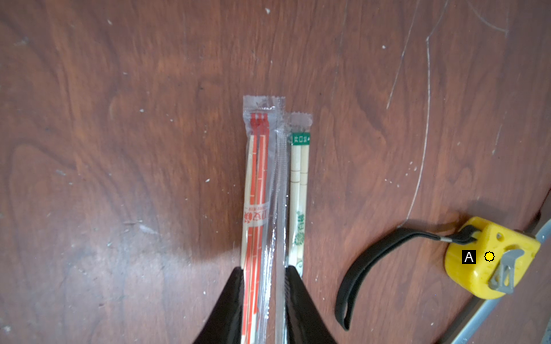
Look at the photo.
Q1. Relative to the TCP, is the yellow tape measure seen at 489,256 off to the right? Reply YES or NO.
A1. YES.

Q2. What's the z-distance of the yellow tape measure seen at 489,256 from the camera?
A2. Around 13.7 centimeters.

